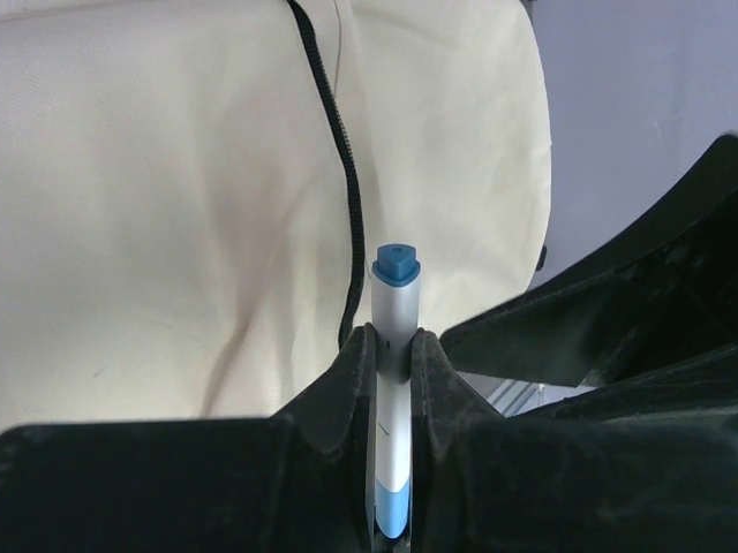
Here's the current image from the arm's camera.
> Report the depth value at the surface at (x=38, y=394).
The surface at (x=38, y=394) is at a depth of 0.156 m.
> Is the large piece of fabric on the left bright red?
No, the fabric is a pale cream colour.
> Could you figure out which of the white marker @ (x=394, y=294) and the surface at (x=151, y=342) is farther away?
As for the white marker @ (x=394, y=294) and the surface at (x=151, y=342), the farther away is the surface at (x=151, y=342).
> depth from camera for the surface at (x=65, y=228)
The camera is separated from the surface at (x=65, y=228) by 0.147 m.
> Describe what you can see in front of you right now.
My dark gripper fingers are holding a white marker with blue ends. Behind it is a large piece of cream fabric with a black strip running down it, lying against a grey background. More dark, pointed shapes reach in from the right side.
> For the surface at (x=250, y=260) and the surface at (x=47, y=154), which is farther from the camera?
Comparing how far the surface at (x=250, y=260) and the surface at (x=47, y=154) are from the camera, the farther is the surface at (x=250, y=260).
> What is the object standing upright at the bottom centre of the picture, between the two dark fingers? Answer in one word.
Marker
